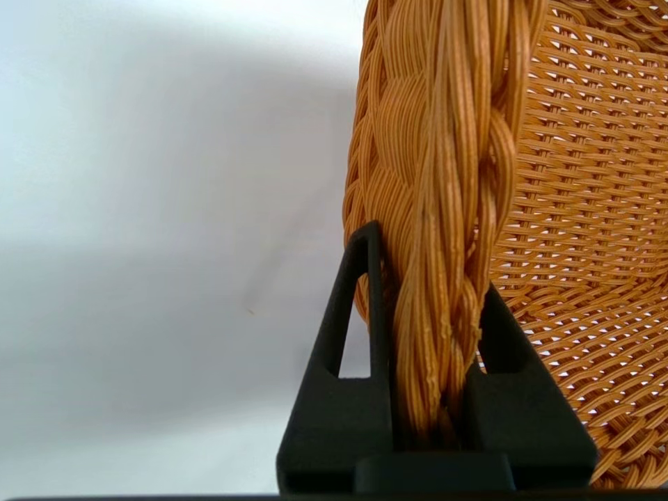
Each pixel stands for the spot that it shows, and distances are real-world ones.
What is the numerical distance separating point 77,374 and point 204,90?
0.480 feet

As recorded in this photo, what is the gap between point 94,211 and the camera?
8.27 inches

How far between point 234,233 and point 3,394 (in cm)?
11.9

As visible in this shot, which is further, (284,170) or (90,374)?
(284,170)

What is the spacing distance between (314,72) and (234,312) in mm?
143

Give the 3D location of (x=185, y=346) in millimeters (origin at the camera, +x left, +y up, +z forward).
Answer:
(76, -50, 239)

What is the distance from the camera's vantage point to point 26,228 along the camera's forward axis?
0.198m

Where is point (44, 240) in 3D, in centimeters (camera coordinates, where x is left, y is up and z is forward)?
(12.2, 0.4, 20.1)

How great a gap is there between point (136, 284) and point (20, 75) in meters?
0.097

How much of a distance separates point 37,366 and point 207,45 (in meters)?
0.166

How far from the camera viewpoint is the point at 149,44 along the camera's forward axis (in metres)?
0.214

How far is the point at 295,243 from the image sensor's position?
267 millimetres

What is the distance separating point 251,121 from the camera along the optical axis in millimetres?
244

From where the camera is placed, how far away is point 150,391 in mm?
232

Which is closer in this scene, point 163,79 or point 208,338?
point 163,79

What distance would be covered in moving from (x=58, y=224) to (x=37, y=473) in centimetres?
11.2

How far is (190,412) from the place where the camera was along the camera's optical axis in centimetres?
24.4

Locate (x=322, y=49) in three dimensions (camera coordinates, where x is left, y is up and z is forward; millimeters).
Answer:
(6, 115, 260)

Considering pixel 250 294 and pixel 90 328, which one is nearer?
pixel 90 328

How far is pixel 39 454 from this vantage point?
210mm

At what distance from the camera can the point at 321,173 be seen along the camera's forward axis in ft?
0.887
